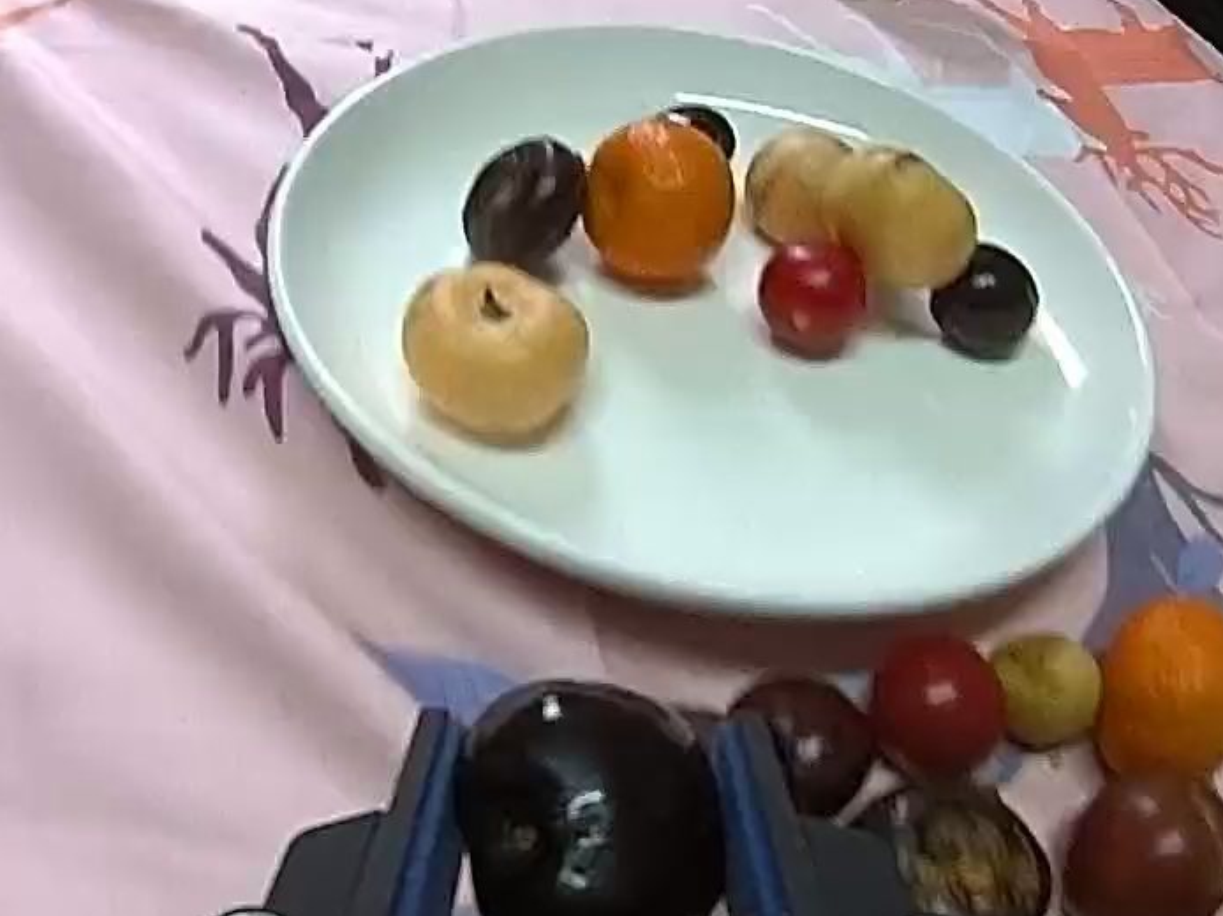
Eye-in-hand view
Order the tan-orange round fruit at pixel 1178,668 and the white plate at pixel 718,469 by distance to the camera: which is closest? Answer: The tan-orange round fruit.
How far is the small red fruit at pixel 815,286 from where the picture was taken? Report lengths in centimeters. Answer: About 29.2 centimeters.
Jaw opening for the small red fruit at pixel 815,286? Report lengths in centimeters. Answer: About 3.1 centimeters.
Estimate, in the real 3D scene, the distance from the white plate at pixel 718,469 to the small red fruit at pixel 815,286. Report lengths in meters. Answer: About 0.061 meters.
